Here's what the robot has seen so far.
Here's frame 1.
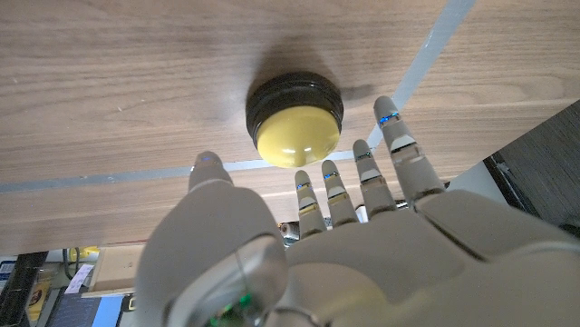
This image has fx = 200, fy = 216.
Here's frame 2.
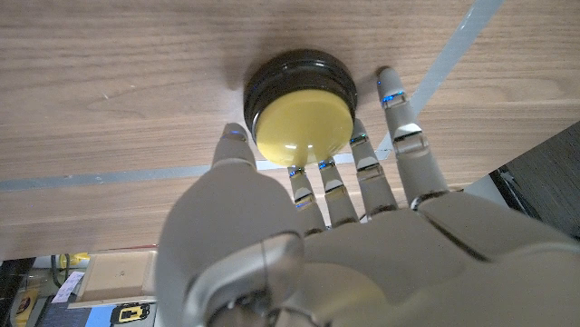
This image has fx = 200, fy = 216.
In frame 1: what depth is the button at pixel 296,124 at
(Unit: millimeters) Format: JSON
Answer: {"estimate_mm": 149}
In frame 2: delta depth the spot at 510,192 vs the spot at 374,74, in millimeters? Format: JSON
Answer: {"estimate_mm": 1155}
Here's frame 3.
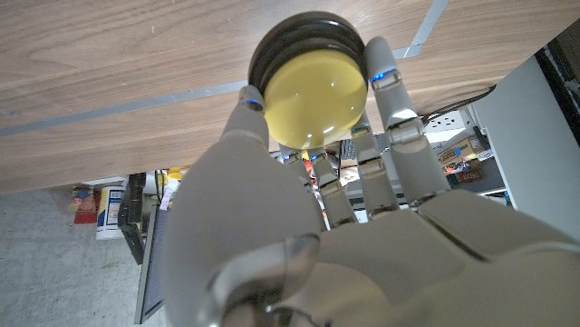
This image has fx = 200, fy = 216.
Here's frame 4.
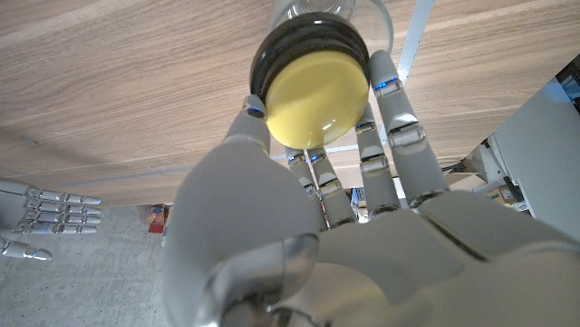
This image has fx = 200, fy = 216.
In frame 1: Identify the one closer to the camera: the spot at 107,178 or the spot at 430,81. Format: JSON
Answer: {"estimate": "spot at 430,81"}
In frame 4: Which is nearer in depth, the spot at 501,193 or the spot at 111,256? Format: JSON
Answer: {"estimate": "spot at 111,256"}
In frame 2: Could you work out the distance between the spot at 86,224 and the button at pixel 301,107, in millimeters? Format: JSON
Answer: {"estimate_mm": 387}
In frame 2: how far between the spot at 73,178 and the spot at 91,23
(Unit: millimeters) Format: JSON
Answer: {"estimate_mm": 179}
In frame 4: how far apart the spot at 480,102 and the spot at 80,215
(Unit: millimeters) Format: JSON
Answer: {"estimate_mm": 811}
